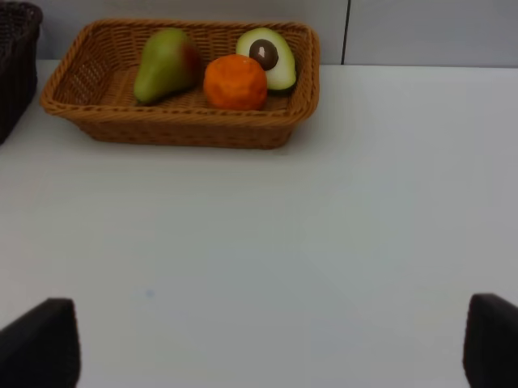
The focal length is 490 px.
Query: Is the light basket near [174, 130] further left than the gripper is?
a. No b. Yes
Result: b
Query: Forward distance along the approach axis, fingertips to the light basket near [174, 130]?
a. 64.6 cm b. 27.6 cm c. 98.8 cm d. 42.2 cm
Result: d
